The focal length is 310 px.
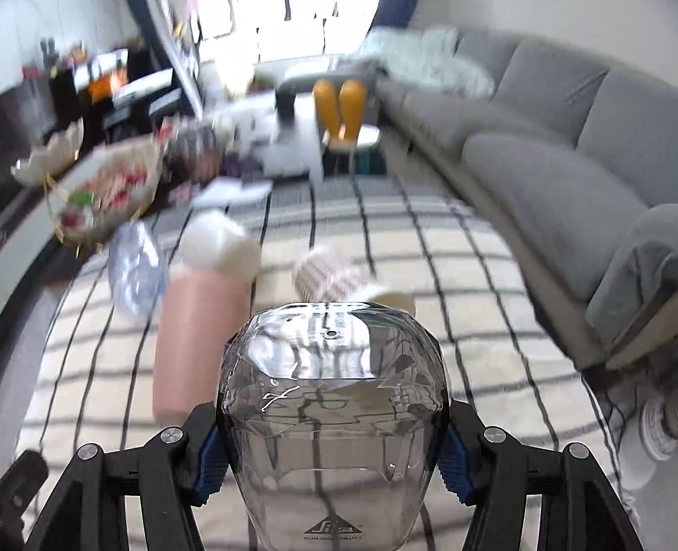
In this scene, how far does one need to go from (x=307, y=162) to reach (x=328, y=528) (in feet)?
2.44

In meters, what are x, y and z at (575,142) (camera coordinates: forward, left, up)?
(0.980, -1.045, 0.609)

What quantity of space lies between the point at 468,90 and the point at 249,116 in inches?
48.54

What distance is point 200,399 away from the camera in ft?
0.55

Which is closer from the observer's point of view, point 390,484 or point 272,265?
point 390,484

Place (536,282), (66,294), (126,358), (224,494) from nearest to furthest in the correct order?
(224,494) < (126,358) < (66,294) < (536,282)

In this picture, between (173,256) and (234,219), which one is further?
(234,219)

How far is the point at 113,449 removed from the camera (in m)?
0.18

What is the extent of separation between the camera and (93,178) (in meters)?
0.57

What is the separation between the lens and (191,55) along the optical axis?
3082 millimetres

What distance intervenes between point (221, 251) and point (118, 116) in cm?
240.4

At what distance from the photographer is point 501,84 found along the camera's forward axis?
1.37m

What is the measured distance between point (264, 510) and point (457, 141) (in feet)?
3.84

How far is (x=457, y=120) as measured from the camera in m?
1.02

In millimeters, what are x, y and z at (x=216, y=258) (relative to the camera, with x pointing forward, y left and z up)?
(266, 111, 16)

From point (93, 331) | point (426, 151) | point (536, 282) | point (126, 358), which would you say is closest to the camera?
point (126, 358)

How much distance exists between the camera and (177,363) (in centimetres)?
18.1

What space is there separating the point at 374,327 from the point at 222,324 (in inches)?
5.69

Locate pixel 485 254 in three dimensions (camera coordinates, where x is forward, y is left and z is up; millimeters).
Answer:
(323, -166, 25)

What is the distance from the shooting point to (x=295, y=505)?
3.04 inches

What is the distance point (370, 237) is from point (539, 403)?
24.6 centimetres

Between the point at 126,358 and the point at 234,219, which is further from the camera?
the point at 234,219

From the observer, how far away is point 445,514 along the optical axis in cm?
14.8
